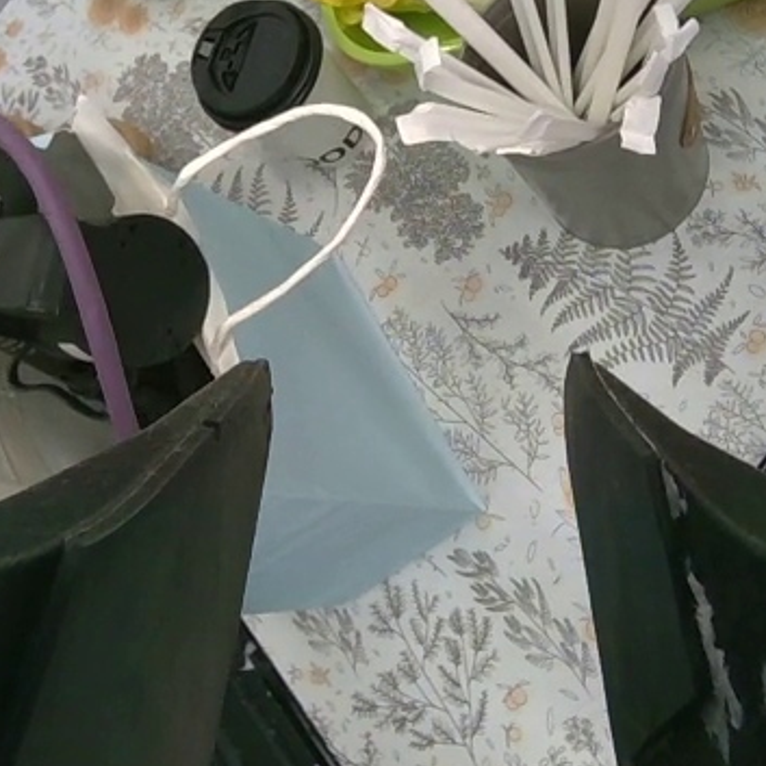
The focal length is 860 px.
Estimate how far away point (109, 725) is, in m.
0.07
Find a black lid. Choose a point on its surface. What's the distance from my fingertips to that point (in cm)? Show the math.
Where the fingertips would meet: at (418, 380), depth ≈ 14.9 cm
Black lid: at (254, 66), depth ≈ 52.9 cm
Forward = object depth − fingertip depth = 52.9 − 14.9 = 38.0 cm
Right of the fingertips ≈ -10.5 cm
Down from the fingertips ≈ -14.6 cm
Distance = √(forward² + right² + down²) = √(38.0² + (-10.5)² + (-14.6)²) = 42.0 cm
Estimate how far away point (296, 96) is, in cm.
52.0
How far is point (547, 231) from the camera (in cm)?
55.3
